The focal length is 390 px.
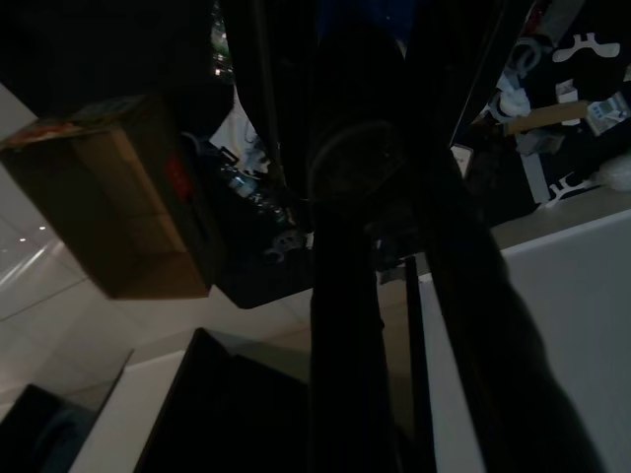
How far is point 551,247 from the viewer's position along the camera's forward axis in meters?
0.714

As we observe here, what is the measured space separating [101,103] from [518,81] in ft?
2.309

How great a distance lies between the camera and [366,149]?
6.3 cm

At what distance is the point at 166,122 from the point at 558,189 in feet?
2.387

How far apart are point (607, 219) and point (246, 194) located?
651 mm

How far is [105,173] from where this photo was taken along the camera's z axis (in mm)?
817

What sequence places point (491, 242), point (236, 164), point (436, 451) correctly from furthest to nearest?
point (236, 164), point (436, 451), point (491, 242)

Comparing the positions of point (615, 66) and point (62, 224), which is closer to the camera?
point (615, 66)

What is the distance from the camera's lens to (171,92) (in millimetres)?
687

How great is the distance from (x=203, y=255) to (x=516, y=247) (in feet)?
2.001

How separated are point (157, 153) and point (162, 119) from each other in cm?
6.6

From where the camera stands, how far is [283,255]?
91.7cm

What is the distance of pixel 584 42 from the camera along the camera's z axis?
565mm

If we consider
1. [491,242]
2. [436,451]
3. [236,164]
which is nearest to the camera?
[491,242]

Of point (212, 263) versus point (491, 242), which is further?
point (212, 263)

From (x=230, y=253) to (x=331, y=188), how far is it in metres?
0.888

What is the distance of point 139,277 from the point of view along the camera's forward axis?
35.58 inches

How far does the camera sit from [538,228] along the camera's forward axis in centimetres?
74.6

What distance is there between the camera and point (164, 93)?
2.263 feet

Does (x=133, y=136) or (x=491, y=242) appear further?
(x=133, y=136)

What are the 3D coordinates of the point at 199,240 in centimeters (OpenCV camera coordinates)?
(-23.7, -0.4, 77.9)

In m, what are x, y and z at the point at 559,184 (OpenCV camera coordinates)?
(0.445, -0.108, 0.727)

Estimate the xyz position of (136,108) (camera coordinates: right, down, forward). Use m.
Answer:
(-0.294, -0.215, 0.628)
